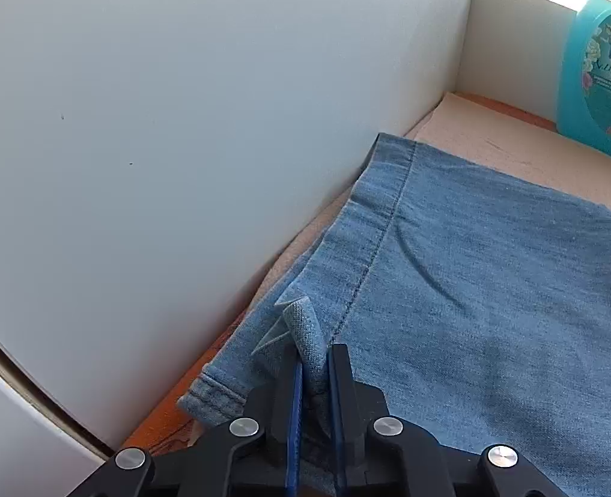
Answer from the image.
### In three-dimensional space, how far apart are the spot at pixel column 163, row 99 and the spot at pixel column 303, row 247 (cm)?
11.2 cm

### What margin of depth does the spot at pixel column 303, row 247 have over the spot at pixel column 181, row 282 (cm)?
6.2 cm

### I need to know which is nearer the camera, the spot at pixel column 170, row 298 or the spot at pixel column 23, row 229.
the spot at pixel column 23, row 229

